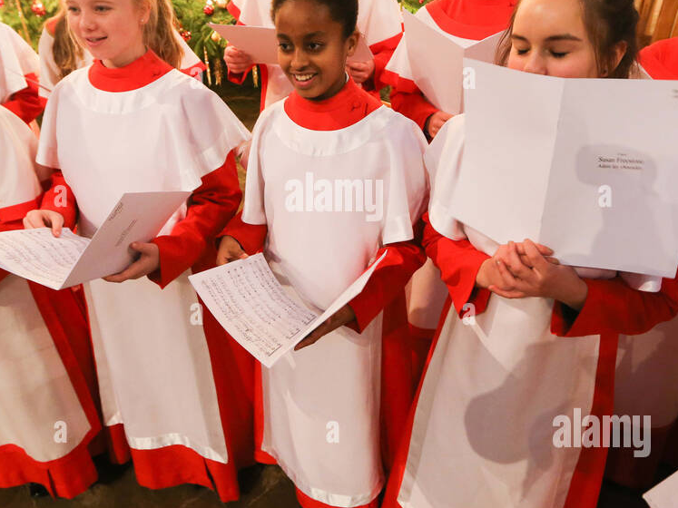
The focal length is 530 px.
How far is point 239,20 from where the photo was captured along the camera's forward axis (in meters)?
3.32

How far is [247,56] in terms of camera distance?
262 cm

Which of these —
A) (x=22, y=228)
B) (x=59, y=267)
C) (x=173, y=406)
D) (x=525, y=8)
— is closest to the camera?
(x=525, y=8)

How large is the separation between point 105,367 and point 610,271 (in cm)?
185

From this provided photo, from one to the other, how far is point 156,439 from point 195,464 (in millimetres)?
206

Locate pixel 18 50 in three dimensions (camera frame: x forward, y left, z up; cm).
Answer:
(315, 194, 123)

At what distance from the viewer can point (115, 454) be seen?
7.91 ft

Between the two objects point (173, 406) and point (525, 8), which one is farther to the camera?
point (173, 406)

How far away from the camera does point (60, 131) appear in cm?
181

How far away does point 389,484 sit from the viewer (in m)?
2.04

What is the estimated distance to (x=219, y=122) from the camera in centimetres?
181

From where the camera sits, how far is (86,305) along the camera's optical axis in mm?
2219

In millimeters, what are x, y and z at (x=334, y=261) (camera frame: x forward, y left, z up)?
(1661, 15, -23)

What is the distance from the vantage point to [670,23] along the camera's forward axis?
4.25m

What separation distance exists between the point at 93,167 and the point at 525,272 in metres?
1.41

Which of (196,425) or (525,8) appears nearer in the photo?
(525,8)

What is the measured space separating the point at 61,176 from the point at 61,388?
85 cm

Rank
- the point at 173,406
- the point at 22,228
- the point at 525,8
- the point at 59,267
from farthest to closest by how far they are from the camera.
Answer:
the point at 173,406
the point at 22,228
the point at 59,267
the point at 525,8

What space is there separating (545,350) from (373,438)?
30.1 inches

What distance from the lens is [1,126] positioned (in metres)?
1.78

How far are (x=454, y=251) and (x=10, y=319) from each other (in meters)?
1.61

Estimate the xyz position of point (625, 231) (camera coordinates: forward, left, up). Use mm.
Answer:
(1099, -591, 47)

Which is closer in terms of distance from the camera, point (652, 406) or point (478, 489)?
point (478, 489)
